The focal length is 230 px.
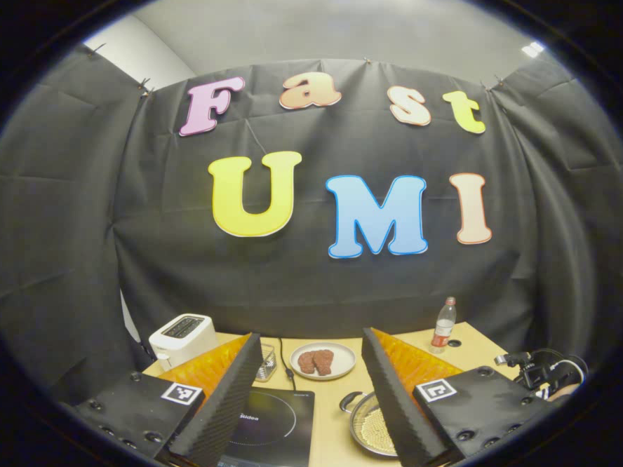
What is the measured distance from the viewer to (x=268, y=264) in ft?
2.625

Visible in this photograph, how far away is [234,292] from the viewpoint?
806 millimetres

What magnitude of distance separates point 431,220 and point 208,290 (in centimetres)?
92.4

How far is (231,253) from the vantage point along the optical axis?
79.7 cm

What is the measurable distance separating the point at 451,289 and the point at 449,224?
306mm

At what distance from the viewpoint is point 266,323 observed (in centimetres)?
81.4

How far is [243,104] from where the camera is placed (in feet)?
2.620

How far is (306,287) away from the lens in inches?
31.52

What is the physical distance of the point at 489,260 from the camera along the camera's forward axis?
74.9cm

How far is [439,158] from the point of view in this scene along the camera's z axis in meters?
0.773

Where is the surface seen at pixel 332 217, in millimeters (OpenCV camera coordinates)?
(74, -64, 793)

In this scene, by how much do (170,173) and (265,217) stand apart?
493 mm

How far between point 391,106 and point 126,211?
1.285 meters

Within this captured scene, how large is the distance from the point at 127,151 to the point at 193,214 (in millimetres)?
590

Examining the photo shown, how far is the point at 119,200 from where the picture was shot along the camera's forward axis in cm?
75.3

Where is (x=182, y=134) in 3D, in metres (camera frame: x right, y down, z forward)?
(-0.584, -0.516, 0.808)

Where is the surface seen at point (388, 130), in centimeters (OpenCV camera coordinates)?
(31.2, -47.2, 78.1)

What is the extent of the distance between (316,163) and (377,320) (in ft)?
2.393
